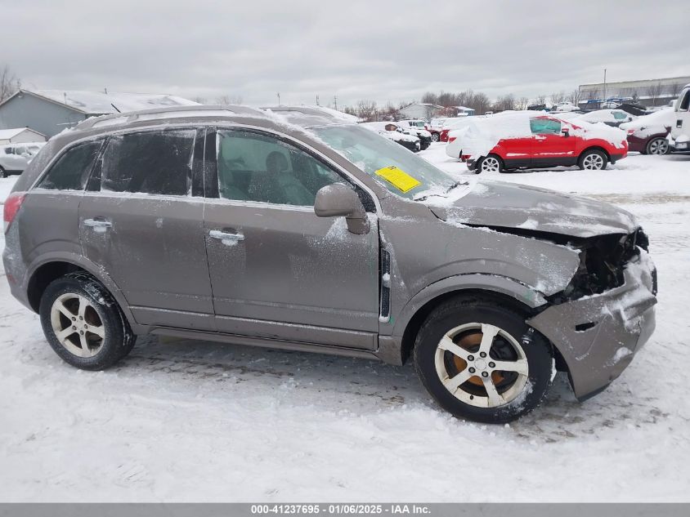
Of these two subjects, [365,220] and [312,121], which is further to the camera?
[312,121]

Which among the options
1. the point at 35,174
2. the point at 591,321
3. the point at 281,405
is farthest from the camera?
the point at 35,174

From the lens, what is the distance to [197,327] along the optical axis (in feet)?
11.9

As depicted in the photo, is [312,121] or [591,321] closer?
[591,321]

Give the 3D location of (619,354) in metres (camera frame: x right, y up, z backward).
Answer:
(1.51, -0.53, -2.86)

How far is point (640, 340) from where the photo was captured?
2.94m

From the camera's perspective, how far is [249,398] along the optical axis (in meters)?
3.46

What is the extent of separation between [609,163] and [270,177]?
14.9 meters

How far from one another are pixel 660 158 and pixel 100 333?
676 inches

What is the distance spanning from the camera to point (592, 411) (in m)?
3.15

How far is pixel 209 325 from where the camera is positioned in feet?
11.7

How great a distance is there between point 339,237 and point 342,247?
6 centimetres

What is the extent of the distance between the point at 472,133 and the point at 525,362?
13349 mm

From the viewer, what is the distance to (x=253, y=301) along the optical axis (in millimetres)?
3406

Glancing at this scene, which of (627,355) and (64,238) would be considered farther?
(64,238)

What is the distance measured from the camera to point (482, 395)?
3061 mm

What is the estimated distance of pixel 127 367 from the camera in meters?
4.01

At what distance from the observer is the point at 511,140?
14465 mm

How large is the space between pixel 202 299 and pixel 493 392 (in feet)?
6.44

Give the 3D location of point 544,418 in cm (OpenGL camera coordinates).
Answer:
(119, -96, -311)

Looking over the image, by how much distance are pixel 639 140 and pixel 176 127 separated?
684 inches

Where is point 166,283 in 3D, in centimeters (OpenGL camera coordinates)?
(-123, -17, -359)

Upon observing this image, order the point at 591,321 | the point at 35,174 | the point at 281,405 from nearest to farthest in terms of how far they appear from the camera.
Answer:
the point at 591,321 < the point at 281,405 < the point at 35,174
